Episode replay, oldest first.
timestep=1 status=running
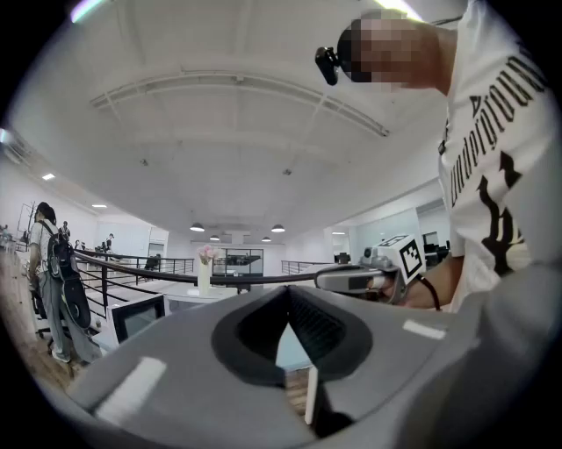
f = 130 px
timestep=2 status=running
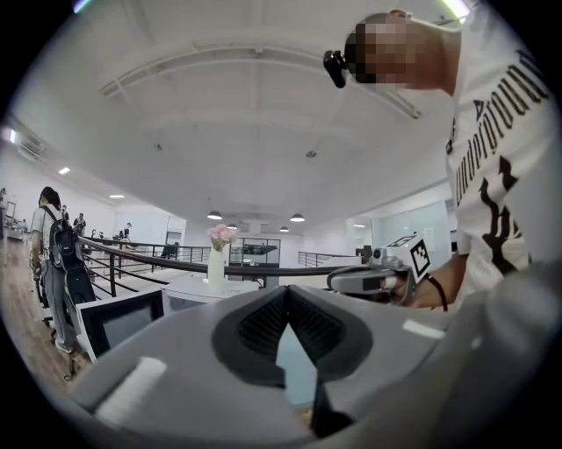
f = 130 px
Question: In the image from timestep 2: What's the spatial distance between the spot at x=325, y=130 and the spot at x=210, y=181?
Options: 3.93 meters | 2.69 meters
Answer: 3.93 meters

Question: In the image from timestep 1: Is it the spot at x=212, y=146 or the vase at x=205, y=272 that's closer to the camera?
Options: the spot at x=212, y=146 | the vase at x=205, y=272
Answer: the vase at x=205, y=272

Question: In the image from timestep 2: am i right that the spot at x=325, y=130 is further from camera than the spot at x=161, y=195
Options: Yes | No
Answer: No

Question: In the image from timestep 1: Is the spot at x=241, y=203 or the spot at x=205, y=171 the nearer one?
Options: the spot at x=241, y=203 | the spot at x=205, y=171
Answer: the spot at x=205, y=171

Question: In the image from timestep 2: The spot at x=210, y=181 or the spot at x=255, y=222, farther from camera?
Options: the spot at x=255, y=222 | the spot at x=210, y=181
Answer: the spot at x=255, y=222

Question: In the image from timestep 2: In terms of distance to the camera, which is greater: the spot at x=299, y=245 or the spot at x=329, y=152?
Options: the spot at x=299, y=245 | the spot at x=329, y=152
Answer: the spot at x=299, y=245

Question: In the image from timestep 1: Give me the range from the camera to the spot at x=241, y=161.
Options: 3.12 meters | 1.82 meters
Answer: 3.12 meters

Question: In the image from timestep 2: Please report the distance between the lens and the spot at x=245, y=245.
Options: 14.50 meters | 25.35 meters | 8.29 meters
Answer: 8.29 meters

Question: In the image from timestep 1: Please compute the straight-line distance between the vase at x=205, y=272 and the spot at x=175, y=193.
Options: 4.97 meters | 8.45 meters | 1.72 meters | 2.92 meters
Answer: 4.97 meters

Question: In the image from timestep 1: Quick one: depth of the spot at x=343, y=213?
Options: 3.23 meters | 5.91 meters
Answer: 3.23 meters

